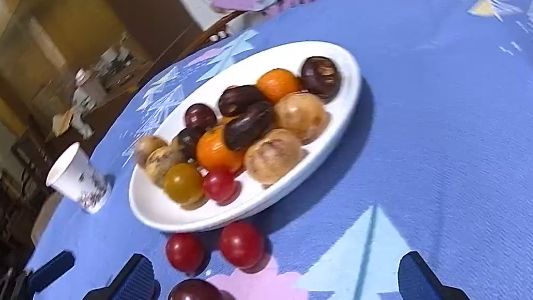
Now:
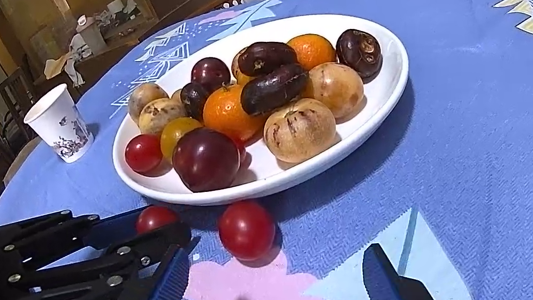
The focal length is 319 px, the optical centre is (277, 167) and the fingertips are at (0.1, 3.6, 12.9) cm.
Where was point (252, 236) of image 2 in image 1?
[246, 249]
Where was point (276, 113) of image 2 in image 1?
[253, 145]
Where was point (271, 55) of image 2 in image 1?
[240, 99]
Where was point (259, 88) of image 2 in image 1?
[234, 129]
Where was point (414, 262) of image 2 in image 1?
[376, 251]
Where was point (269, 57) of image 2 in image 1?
[238, 101]
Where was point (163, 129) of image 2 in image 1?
[166, 173]
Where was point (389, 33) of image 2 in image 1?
[344, 52]
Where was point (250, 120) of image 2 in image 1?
[235, 154]
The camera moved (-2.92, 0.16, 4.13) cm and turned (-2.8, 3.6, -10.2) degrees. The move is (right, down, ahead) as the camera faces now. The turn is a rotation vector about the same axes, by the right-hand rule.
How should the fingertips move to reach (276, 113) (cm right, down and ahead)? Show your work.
Match in image 1: (253, 145)
Lens distortion: small
With the camera's turn undone = (253, 145) rotated by (2.8, -3.6, 10.2) degrees = (238, 123)
Parallax in x = 238 - 276 = -38 px
Pixels from centre = 238 - 277 = -39 px
Depth = (focal length * move right - pixels from centre * move ahead) / parallax = (319 * (-2.92) - (-39) * 4.13) / (-38) = (-931.48 - (-161.07)) / (-38) = -770.41 / (-38) = 20.3 cm
Right of the camera = (x - centre x) * depth / focal length = (276 - 277) * 20.3 / 319 = -0.1 cm
Down from the camera = (y - centre y) * depth / focal length = (113 - 167) * 20.3 / 319 = -3.4 cm
Offset = (right, down, depth) - fingertips = (-0.1, -3.4, 20.3) - (0.1, 3.6, 12.9) = (-0.2, -7.0, 7.4) cm
Would closing now pinch that exact spot? no
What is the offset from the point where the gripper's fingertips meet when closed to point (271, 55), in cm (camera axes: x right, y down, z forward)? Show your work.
Match in image 1: (240, 99)
Lens distortion: small
With the camera's turn undone = (240, 99) rotated by (2.8, -3.6, 10.2) degrees = (233, 75)
Parallax in x = 233 - 271 = -38 px
Pixels from centre = 233 - 277 = -44 px
Depth = (focal length * move right - pixels from centre * move ahead) / parallax = (319 * (-2.92) - (-44) * 4.13) / (-38) = (-931.48 - (-181.72)) / (-38) = -749.76 / (-38) = 19.7 cm
Right of the camera ≈ -0.4 cm
Down from the camera ≈ -7.2 cm
Offset = (right, down, depth) - fingertips = (-0.4, -7.2, 19.7) - (0.1, 3.6, 12.9) = (-0.5, -10.8, 6.8) cm
Would closing now pinch that exact spot? no
